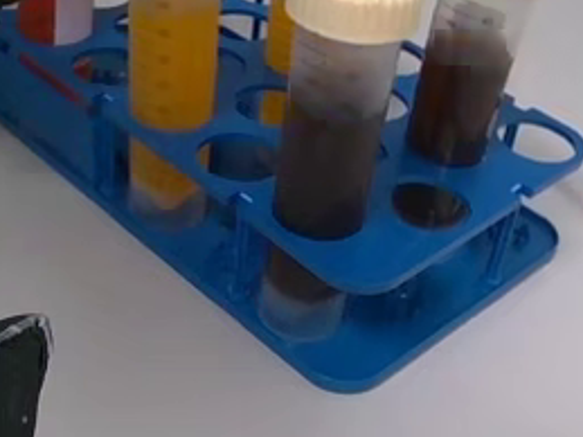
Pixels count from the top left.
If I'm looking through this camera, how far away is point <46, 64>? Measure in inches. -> 12.9
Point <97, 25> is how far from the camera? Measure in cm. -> 35.2
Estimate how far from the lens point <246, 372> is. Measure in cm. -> 28.0
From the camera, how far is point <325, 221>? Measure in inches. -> 10.2
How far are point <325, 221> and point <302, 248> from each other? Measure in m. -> 0.010
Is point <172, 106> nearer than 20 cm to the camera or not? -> nope
